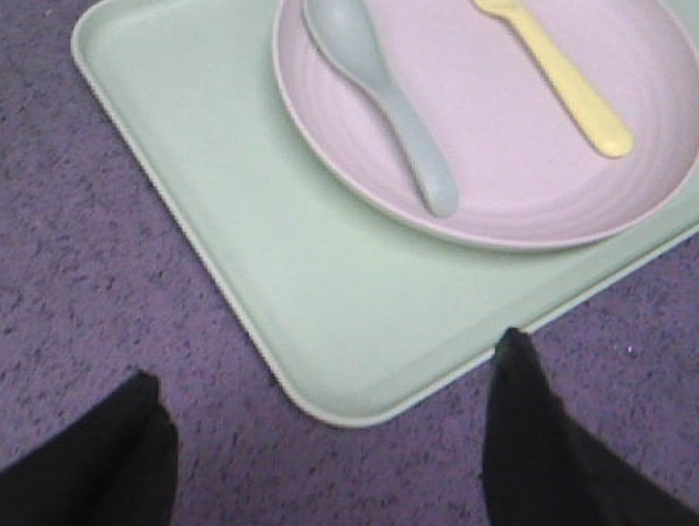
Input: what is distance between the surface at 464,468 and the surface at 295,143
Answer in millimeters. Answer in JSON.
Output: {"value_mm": 179}
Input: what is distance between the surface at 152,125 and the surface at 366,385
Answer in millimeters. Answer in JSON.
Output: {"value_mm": 171}
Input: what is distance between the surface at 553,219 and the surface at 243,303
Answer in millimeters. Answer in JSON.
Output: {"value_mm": 160}
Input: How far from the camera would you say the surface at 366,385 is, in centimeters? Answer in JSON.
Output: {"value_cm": 32.8}
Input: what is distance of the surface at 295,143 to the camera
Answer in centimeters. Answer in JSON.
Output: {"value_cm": 38.5}
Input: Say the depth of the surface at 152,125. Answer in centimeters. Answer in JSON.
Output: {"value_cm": 38.0}
